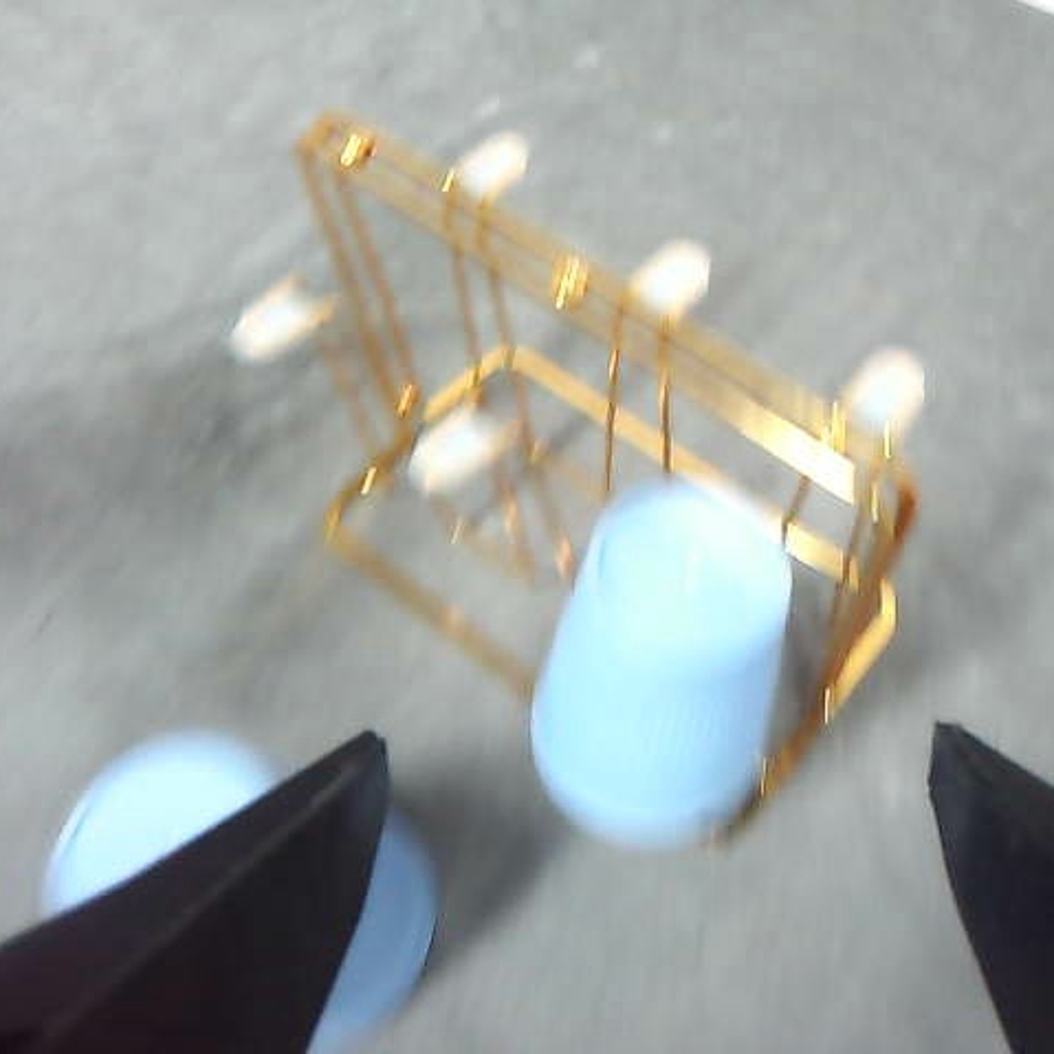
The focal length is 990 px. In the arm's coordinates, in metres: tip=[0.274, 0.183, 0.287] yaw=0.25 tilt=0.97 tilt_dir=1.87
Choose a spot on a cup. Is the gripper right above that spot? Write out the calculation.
Cup: pixel (656, 685)
Where the gripper would land: (707, 1038)
Offset right in the picture ≈ -0.009 m
Offset up in the picture ≈ 0.065 m
Picture right, in the arm's axes = (cos(yaw), sin(yaw)) = (cos(0.25), sin(0.25)) = (0.969, 0.247)
Picture up, in the arm's axes = (-sin(yaw), cos(yaw)) = (-0.247, 0.969)
Move = offset right × picture right + offset up × picture up = -0.009 × (0.969, 0.247) + 0.065 × (-0.247, 0.969) = (-0.025, 0.061) m
Target = tip + move = (0.274, 0.183) + (-0.025, 0.061) = (0.249, 0.244) m
Distance to move = √((-0.025)² + 0.061²) = 0.066 m
Lined up (within 0.02 m)? 0.066 ≥ 0.02, so no
